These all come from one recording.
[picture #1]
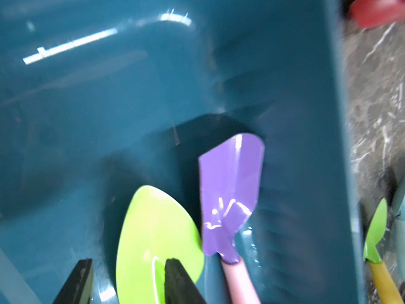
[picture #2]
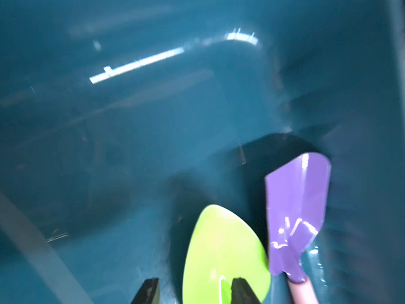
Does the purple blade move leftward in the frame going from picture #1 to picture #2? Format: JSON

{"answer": "no"}

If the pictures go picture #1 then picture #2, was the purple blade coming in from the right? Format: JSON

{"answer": "no"}

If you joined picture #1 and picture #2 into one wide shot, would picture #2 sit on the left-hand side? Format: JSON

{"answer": "yes"}

